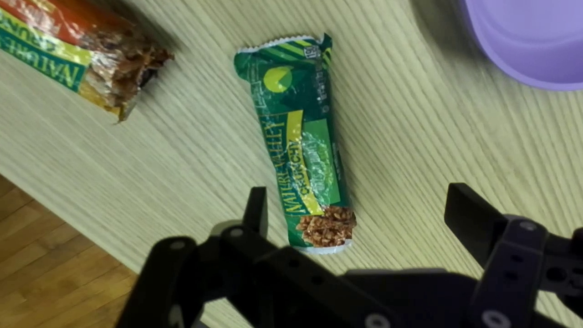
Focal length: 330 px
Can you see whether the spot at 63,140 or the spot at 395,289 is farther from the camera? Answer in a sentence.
Of the spot at 63,140 and the spot at 395,289, the camera is farther from the spot at 63,140.
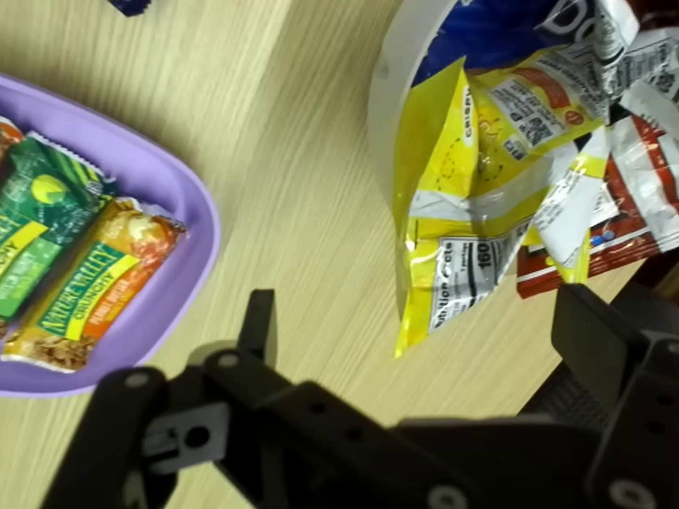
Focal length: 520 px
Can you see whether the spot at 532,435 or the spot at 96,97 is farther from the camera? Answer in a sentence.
Of the spot at 532,435 and the spot at 96,97, the camera is farther from the spot at 96,97.
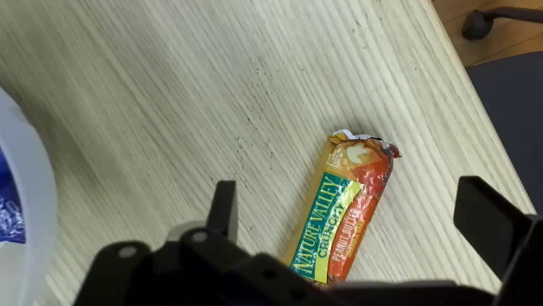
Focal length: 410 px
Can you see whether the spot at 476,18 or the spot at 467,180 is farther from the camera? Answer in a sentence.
Of the spot at 476,18 and the spot at 467,180, the camera is farther from the spot at 476,18.
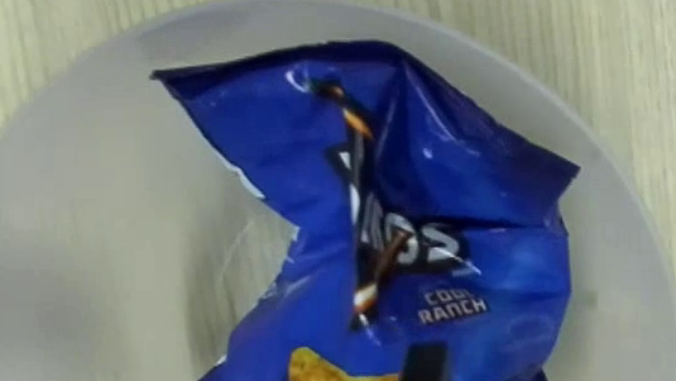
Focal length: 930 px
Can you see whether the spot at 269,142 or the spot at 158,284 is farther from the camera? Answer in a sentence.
Of the spot at 269,142 and the spot at 158,284, the camera is farther from the spot at 158,284.
